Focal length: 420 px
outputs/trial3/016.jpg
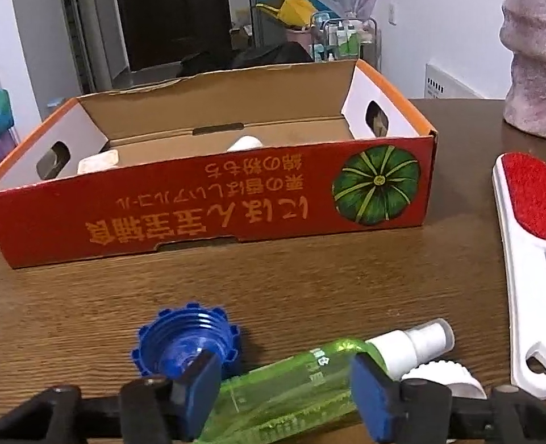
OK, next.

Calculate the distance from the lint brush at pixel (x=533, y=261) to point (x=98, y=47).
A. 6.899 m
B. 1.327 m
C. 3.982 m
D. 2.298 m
C
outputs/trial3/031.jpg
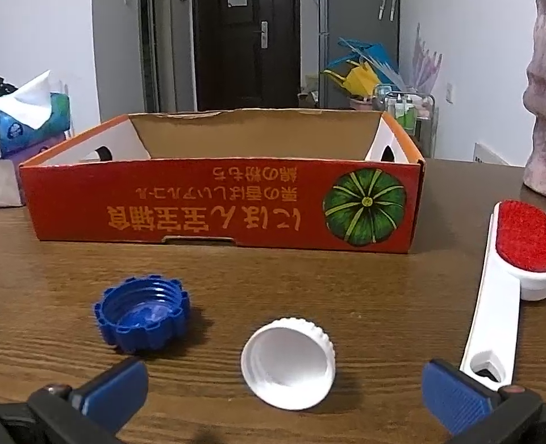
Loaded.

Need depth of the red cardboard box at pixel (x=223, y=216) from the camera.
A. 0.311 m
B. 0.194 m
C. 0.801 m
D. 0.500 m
A
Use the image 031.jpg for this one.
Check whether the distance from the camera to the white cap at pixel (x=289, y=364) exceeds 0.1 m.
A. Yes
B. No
A
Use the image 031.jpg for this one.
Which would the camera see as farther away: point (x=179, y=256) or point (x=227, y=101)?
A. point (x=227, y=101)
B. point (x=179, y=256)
A
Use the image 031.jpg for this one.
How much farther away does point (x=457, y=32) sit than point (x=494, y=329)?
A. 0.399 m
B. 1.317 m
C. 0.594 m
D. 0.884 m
B
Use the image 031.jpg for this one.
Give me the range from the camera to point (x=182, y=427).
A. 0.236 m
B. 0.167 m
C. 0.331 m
B
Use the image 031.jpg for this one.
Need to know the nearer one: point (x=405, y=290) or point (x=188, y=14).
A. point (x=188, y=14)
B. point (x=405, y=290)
B
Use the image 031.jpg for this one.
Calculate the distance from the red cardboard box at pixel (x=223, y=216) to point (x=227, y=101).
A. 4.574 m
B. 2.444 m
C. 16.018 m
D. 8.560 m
A
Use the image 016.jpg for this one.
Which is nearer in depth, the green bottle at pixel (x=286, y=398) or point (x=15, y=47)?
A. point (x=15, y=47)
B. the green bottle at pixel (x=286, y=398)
B
